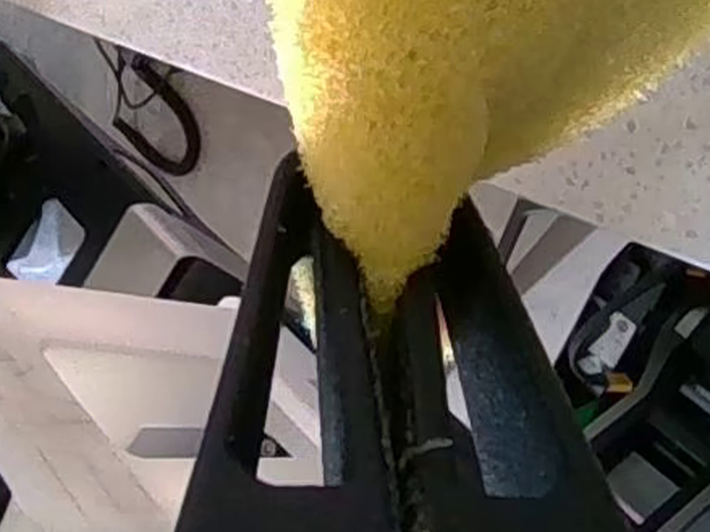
Distance (the surface at column 12, row 430, the surface at column 151, row 346):
12 centimeters.
the surface at column 96, row 432 depth:
34 centimeters.
real distance the surface at column 621, row 139 to the surface at column 180, row 350:
20 centimeters.
depth to the surface at column 12, row 430:
31 centimeters.
the surface at column 621, row 270 distance to camera:
112 centimeters.
measured depth of the surface at column 151, row 346:
43 centimeters.
extra depth of the surface at column 83, row 267 over the surface at column 180, row 350:
17 centimeters.
distance camera to the surface at column 621, row 139:
36 centimeters.
